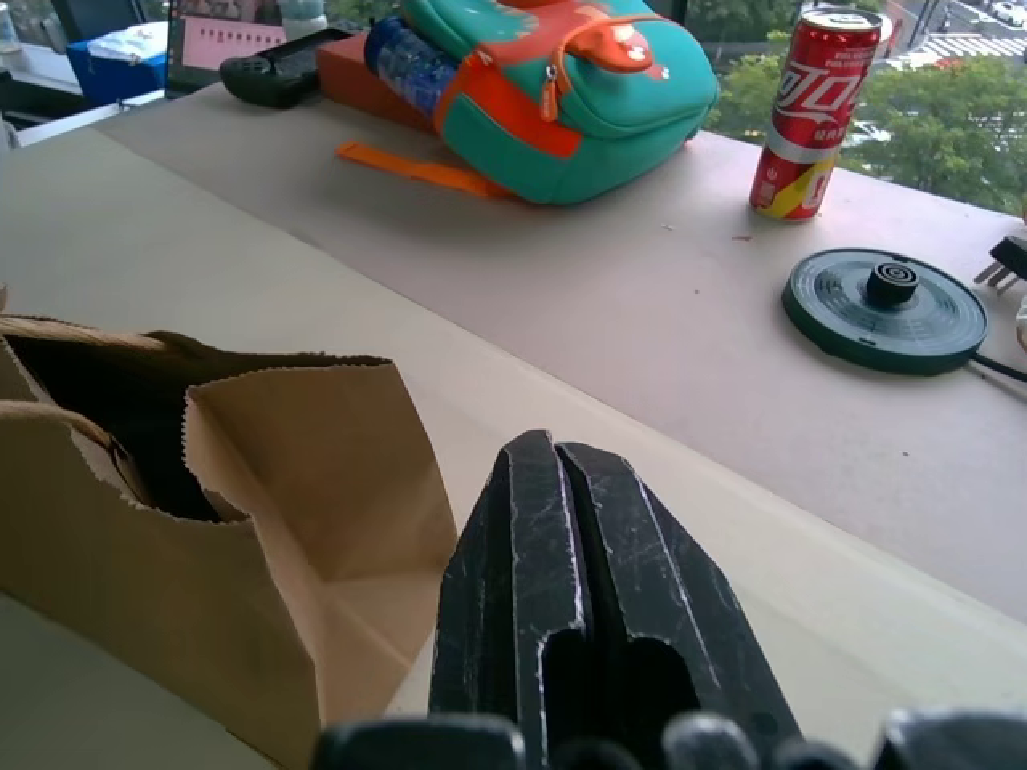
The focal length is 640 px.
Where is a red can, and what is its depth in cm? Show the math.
Location: (836, 40)
Opposite edges: (777, 98), (848, 124)
Size in the image = sqrt((848 - 777)^2 + (124 - 98)^2) = 76 px
True size ≈ 5.2 cm
Depth = focal length * true size / size in the image = 640 * 5.2 / 76 = 43.8 cm
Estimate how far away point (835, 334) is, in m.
0.384
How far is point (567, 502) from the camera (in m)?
0.073
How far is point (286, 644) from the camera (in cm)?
15.6
